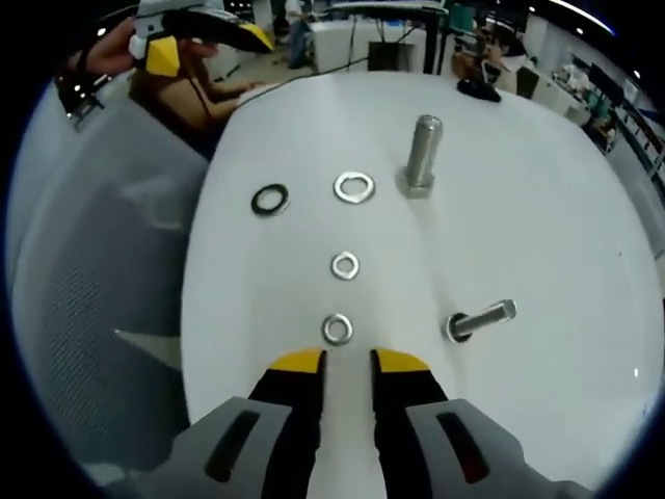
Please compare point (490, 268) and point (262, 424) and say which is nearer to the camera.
point (262, 424)
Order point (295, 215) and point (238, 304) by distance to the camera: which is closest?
point (238, 304)
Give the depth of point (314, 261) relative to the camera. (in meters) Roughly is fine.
0.15
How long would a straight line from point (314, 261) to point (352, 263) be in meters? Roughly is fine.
0.03
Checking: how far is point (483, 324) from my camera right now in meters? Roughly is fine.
0.09
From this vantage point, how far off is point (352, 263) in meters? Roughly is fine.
0.15
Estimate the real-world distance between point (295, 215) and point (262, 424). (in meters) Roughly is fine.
0.15
